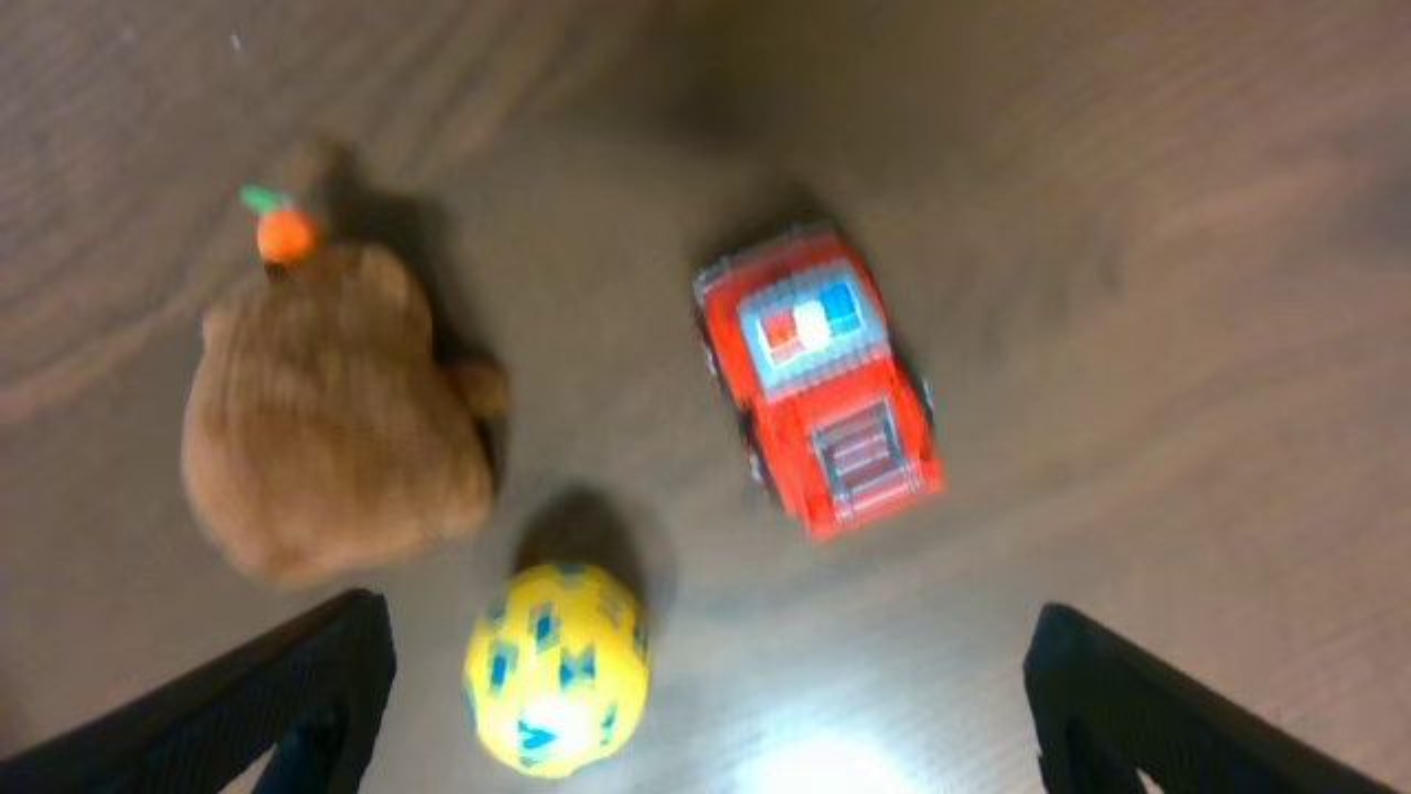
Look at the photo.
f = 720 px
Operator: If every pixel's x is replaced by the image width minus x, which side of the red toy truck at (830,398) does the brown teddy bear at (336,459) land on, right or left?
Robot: Right
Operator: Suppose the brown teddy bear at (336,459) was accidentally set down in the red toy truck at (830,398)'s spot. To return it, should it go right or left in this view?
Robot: Left
